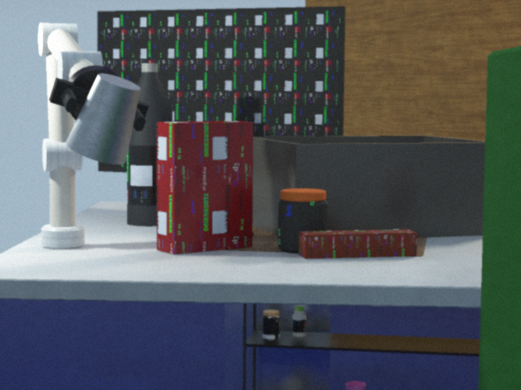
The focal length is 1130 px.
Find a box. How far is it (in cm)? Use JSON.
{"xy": [203, 186], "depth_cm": 181.3}
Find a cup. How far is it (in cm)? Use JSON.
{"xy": [106, 120], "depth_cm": 140.5}
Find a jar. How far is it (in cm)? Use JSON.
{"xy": [299, 215], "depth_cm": 180.0}
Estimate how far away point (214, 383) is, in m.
4.551
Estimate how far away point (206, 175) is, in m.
1.814
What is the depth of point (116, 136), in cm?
141.4
